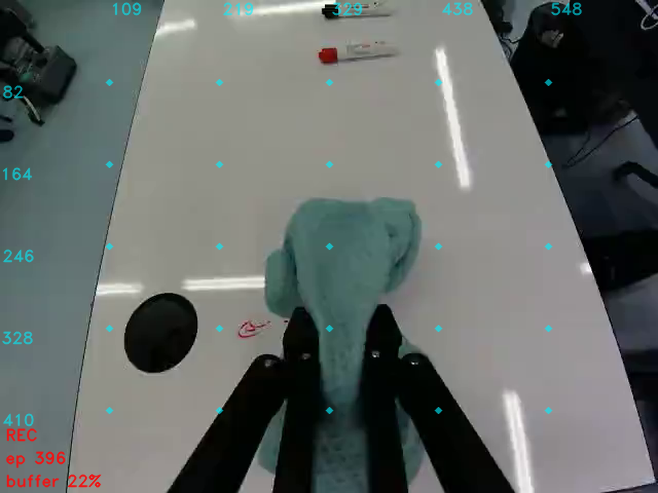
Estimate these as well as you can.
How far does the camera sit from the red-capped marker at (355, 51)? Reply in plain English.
It's 15.0 inches away.
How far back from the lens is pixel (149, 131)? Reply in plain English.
It's 14.8 inches away.
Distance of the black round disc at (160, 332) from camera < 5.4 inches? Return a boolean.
false
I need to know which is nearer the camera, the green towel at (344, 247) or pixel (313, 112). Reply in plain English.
The green towel at (344, 247) is nearer.
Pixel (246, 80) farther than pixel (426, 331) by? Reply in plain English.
That's about 4.9 inches.
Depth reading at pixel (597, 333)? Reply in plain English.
10.1 inches.
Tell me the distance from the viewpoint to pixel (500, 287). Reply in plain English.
I'd estimate 10.9 inches.
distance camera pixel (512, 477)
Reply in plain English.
I'd estimate 8.8 inches.
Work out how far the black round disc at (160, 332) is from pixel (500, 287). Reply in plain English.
About 15.5 inches, straight-line.
